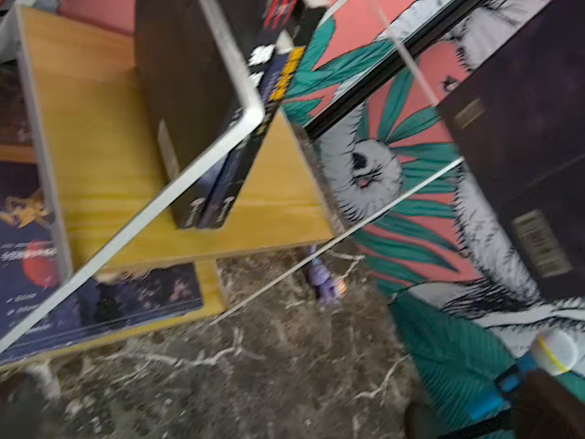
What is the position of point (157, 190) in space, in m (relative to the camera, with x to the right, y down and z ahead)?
(-0.100, -0.022, 0.354)

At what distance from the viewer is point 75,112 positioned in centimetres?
32.7

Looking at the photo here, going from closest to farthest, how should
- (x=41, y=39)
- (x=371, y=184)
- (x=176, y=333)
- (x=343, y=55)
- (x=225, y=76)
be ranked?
(x=225, y=76) → (x=41, y=39) → (x=176, y=333) → (x=343, y=55) → (x=371, y=184)

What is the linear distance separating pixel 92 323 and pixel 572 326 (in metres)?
0.746

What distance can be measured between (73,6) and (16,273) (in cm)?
32.3

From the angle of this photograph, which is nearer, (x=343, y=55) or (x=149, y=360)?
(x=149, y=360)

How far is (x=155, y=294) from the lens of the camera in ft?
1.588

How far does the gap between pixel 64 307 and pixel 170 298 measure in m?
0.107

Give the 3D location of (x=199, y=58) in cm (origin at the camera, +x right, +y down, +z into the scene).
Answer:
(-5.2, -8.4, 25.3)

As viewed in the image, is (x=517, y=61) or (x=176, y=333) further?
(x=176, y=333)

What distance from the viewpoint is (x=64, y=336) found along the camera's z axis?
15.95 inches

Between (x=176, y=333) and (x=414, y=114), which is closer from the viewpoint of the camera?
(x=176, y=333)

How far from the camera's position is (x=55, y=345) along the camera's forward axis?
1.308 feet

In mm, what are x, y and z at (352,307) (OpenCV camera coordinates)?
(100, 131, 865)

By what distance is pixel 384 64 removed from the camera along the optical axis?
986 millimetres

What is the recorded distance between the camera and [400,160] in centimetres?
100.5

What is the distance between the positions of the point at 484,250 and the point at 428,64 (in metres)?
0.354

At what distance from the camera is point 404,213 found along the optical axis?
1004 mm

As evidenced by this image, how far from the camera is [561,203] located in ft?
0.980

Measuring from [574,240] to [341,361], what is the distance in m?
0.522

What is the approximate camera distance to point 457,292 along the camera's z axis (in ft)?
3.116

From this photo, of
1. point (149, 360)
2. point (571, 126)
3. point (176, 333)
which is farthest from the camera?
point (176, 333)

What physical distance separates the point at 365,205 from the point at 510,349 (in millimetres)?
358
